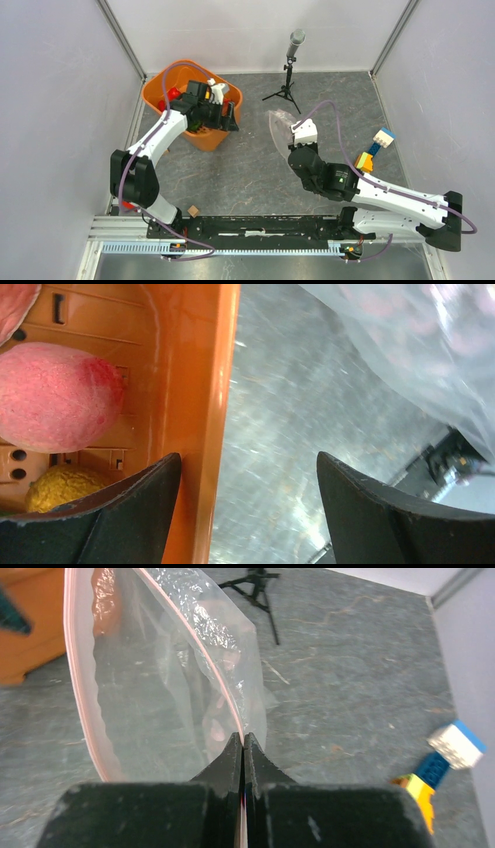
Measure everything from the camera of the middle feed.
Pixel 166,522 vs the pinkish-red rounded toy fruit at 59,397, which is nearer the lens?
Pixel 166,522.
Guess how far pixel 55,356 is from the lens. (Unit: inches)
Roughly 5.8 inches.
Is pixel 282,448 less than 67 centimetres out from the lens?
Yes.
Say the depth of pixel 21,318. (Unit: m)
Roughly 0.161 metres.
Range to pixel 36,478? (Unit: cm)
Roughly 17.7 centimetres.
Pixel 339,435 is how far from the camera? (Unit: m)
Roughly 0.368 metres.
